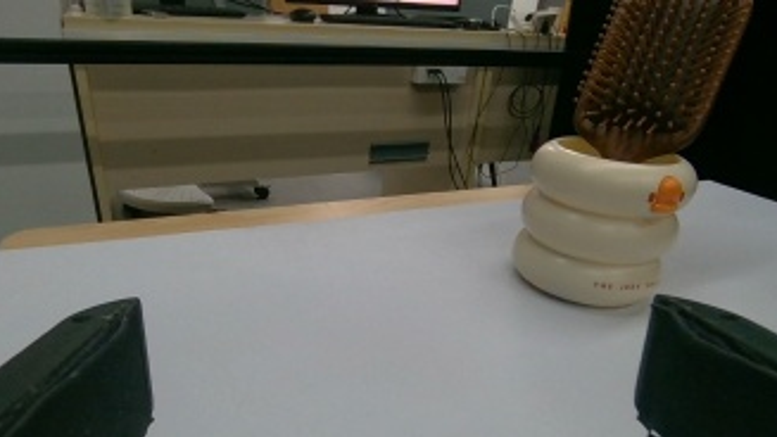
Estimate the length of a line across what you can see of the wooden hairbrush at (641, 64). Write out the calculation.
Physical size ≈ 8.3 cm
Endpoints: (596, 46), (715, 94)
Size in the image = √((715 − 596)² + (94 − 46)²) = 128 px
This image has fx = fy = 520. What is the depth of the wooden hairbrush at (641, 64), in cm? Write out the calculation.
Depth = focal length × physical size ÷ size in the image = 520 × 8.3 ÷ 128 = 33.7 cm
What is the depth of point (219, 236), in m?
0.432
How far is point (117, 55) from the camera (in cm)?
96.0
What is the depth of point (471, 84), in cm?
162.0
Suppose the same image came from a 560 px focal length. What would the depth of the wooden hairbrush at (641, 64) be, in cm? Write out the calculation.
Depth = focal length × physical size ÷ size in the image = 560 × 8.3 ÷ 128 = 36.3 cm
